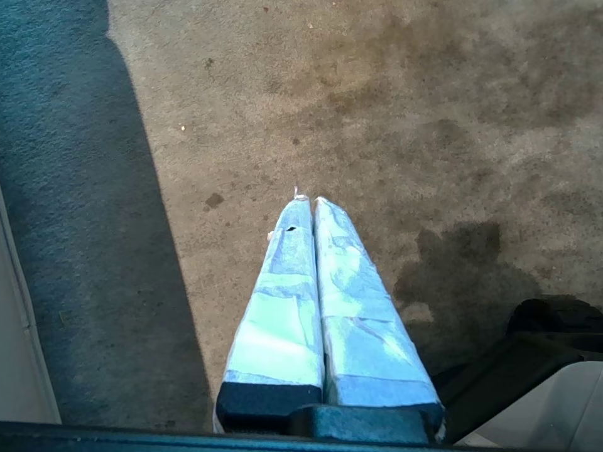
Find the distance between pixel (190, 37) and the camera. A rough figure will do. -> ~56 centimetres
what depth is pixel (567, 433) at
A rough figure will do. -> ~34 centimetres
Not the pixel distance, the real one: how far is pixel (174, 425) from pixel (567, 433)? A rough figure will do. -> ~48 centimetres
